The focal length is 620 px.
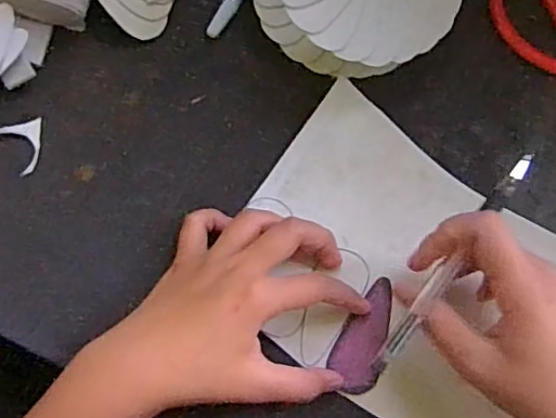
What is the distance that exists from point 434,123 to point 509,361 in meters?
0.17

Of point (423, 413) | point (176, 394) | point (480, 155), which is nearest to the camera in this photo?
point (176, 394)

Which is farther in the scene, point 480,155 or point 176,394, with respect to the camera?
point 480,155

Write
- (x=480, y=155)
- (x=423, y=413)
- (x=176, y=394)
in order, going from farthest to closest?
(x=480, y=155) > (x=423, y=413) > (x=176, y=394)

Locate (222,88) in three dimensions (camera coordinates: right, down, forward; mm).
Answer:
(-37, -81, 409)

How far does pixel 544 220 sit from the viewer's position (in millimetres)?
387

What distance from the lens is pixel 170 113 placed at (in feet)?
1.33

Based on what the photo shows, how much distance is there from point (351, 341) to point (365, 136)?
128mm

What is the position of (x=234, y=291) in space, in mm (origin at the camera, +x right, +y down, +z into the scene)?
(-23, 43, 325)

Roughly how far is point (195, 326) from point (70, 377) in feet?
0.23

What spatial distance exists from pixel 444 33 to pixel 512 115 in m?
0.07

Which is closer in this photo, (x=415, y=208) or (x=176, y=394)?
(x=176, y=394)

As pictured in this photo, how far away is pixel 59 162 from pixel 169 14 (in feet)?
0.41

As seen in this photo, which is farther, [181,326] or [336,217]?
[336,217]

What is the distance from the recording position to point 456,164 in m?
0.40

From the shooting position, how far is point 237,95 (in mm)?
408

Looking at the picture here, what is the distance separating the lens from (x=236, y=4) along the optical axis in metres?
0.42

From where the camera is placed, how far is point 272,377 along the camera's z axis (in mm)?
329

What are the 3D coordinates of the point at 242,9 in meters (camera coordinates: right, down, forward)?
(-0.024, -0.137, 0.419)

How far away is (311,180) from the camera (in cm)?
38.7

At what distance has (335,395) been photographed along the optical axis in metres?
0.36

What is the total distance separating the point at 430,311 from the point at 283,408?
0.342 feet

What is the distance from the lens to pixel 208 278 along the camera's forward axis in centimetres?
33.9
